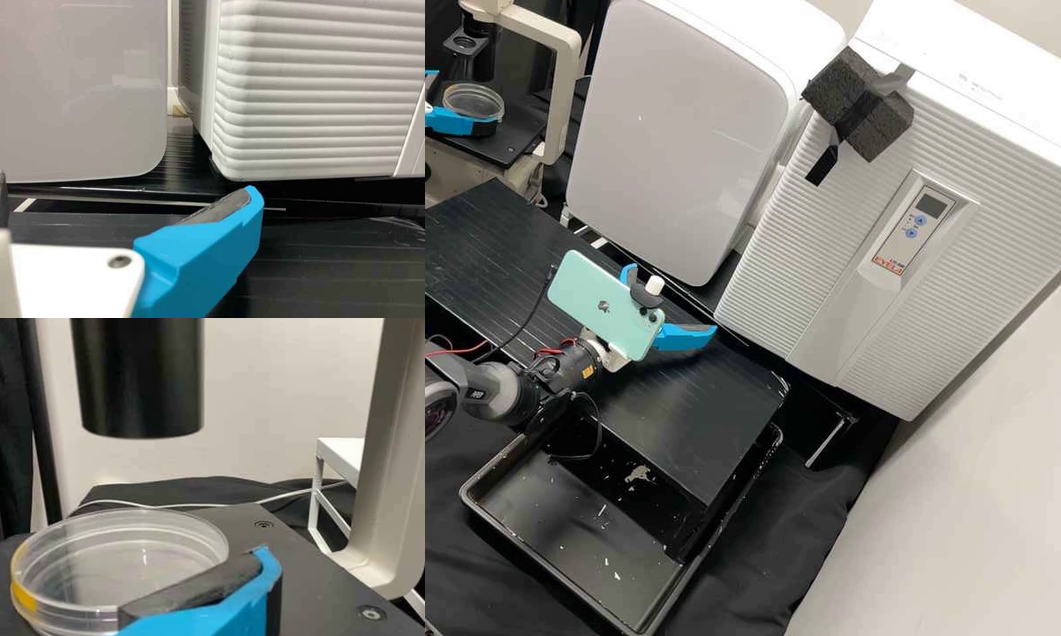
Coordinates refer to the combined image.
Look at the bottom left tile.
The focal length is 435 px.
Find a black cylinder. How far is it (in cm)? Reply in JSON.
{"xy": [137, 360], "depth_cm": 13.8}
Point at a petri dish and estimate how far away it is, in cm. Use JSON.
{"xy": [121, 562], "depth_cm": 20.1}
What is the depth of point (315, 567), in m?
0.216
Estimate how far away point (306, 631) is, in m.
0.174
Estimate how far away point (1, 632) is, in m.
0.170
